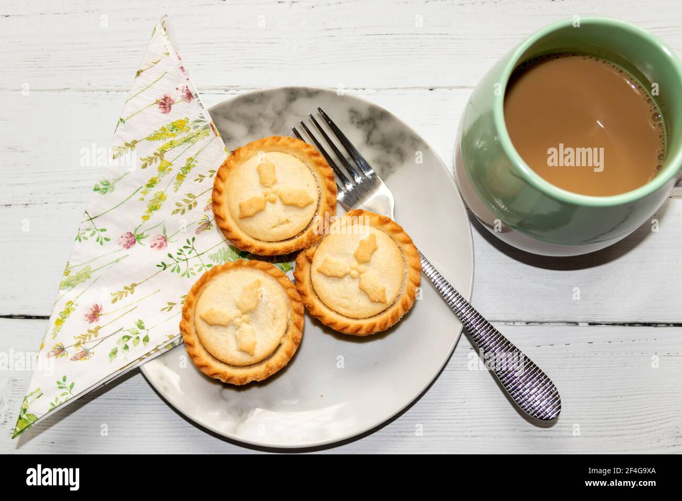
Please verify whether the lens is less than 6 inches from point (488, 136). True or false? False
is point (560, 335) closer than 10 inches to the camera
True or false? False
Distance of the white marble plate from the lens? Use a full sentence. From the look of it, the white marble plate is 15.5 inches from the camera.
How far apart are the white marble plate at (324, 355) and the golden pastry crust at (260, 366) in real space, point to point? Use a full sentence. The distance of the white marble plate at (324, 355) from the golden pastry crust at (260, 366) is about 1.4 inches.
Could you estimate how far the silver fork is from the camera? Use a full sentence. The silver fork has a depth from the camera of 15.2 inches.
